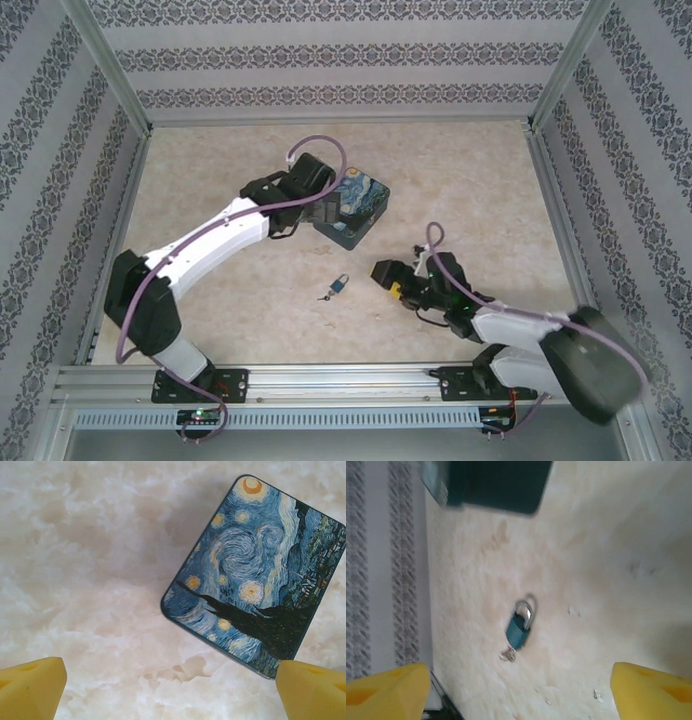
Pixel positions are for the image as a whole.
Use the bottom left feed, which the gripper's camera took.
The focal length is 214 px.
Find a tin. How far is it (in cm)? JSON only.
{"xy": [259, 569], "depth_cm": 20.1}
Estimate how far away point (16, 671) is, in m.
0.08
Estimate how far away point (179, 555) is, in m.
0.28
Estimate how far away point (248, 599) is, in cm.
19.6
